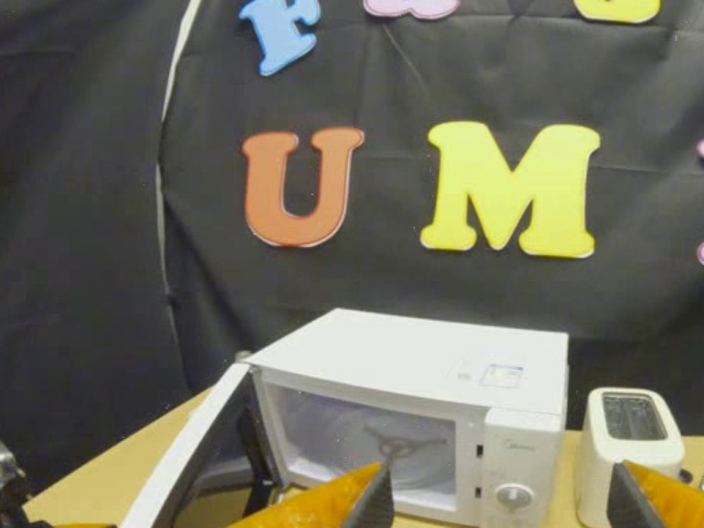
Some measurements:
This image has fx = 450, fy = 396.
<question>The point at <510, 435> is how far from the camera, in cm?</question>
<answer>39.1 centimetres</answer>
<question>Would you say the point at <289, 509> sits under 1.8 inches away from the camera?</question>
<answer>no</answer>
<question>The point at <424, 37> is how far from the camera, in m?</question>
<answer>0.883 metres</answer>
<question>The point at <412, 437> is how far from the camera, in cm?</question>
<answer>69.3 centimetres</answer>
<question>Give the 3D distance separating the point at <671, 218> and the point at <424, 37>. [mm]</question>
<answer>719 millimetres</answer>
